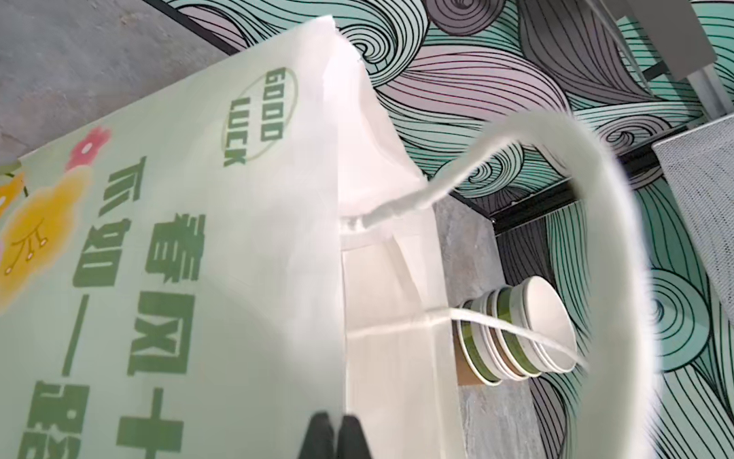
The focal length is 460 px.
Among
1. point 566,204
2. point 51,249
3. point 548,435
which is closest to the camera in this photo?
point 51,249

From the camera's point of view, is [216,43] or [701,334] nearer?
[216,43]

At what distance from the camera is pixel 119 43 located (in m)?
0.414

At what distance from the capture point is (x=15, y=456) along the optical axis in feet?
0.415

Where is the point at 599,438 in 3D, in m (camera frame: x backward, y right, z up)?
(-0.085, 0.038, -0.032)

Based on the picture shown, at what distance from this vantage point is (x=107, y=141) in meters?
0.174

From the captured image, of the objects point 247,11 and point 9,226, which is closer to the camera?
point 9,226

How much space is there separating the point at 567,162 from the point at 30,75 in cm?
41.5

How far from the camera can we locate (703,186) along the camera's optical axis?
0.669 metres

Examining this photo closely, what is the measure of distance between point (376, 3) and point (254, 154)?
47.4 centimetres

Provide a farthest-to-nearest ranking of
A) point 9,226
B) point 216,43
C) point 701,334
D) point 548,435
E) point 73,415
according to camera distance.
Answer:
point 548,435 > point 701,334 > point 216,43 > point 9,226 > point 73,415

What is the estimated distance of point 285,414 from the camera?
0.100 m

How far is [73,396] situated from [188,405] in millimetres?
42

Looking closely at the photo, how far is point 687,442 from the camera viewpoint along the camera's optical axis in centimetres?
69.2

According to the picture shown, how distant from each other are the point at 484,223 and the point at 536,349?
1.434 feet

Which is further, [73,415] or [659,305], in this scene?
[659,305]

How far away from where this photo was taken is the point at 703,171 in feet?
2.208

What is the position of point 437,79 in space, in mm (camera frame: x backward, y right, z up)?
(-654, 99, 205)

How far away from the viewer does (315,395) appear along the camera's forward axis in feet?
0.324

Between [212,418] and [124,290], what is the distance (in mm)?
52

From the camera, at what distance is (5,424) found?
13.3 cm

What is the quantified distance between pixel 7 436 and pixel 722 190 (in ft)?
2.576

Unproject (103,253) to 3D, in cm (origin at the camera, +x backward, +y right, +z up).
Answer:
(-14.5, -8.7, -0.7)
